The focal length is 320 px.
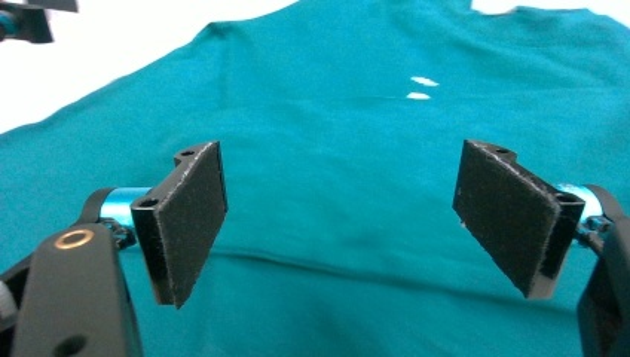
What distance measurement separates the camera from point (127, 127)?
0.235 meters

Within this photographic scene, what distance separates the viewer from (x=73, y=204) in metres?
0.197

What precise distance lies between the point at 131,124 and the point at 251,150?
0.106 m

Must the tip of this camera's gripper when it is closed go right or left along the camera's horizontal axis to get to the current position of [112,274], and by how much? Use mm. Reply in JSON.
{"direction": "left", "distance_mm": 44}

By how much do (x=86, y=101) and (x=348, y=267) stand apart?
0.250 m

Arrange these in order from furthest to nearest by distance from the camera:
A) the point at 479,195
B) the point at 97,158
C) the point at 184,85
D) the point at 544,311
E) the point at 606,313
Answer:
1. the point at 184,85
2. the point at 97,158
3. the point at 544,311
4. the point at 479,195
5. the point at 606,313

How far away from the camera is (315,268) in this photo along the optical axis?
14.8cm

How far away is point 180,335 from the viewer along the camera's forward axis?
0.451 feet

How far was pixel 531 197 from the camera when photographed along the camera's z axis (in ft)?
0.252

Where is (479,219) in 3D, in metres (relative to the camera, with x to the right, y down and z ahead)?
(0.050, 0.013, 0.098)

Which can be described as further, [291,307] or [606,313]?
[291,307]

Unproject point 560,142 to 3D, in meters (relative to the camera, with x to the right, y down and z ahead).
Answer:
(0.137, -0.020, 0.178)

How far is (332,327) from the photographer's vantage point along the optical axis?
0.433ft

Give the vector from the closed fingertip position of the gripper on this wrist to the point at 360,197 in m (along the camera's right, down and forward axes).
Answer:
(0.015, 0.003, 0.057)

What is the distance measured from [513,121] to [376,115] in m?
0.081

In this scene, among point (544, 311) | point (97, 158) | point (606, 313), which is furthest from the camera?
point (97, 158)

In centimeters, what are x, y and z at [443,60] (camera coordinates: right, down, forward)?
(9.4, -8.5, 23.4)

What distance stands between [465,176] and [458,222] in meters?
0.059

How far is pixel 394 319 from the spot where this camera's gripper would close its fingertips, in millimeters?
60

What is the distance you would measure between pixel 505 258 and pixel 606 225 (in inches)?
0.91

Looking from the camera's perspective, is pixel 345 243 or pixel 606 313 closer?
pixel 606 313

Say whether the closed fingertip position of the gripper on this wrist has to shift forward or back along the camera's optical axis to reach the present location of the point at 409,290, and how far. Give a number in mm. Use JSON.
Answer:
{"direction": "forward", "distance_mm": 26}

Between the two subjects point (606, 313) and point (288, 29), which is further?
point (288, 29)

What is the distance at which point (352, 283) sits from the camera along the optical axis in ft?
0.467

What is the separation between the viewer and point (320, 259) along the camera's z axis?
0.150m

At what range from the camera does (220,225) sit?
0.343 ft

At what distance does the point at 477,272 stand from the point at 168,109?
0.225 meters
